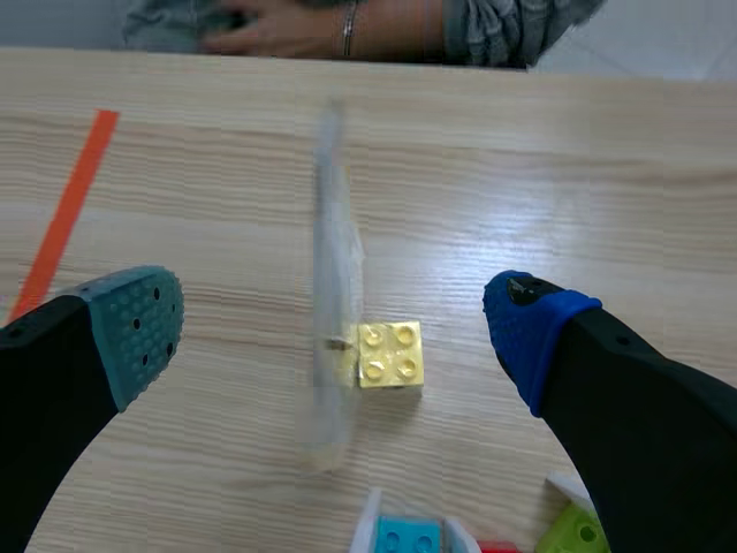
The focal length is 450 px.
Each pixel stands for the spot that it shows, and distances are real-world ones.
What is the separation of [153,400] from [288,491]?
4.19 inches

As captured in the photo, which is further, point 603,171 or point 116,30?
point 116,30

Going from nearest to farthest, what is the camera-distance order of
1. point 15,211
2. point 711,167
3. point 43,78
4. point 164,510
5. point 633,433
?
point 633,433
point 164,510
point 711,167
point 15,211
point 43,78

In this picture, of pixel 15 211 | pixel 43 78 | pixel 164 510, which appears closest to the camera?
pixel 164 510

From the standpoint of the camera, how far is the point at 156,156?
0.357 m

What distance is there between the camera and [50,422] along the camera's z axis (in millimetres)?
79

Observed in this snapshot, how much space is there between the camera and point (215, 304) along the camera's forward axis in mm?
311

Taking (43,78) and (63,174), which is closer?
(63,174)

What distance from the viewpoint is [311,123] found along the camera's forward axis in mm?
358

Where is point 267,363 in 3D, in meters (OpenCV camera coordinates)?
(-0.070, 0.058, 0.294)

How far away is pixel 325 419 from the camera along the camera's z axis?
11.00 inches

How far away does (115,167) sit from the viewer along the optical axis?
1.169ft

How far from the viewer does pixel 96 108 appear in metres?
0.379

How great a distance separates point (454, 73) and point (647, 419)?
351 mm

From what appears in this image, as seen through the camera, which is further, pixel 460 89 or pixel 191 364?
pixel 460 89

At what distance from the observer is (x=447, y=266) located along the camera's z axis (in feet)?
1.015

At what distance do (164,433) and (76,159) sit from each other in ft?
0.776

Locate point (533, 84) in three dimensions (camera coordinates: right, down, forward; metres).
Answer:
(0.126, -0.152, 0.357)

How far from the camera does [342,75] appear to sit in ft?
1.223

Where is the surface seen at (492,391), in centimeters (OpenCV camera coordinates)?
(7.2, 7.2, 27.9)

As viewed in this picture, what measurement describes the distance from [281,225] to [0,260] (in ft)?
0.705

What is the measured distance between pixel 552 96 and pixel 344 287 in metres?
0.223

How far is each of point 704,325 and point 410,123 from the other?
0.246 metres
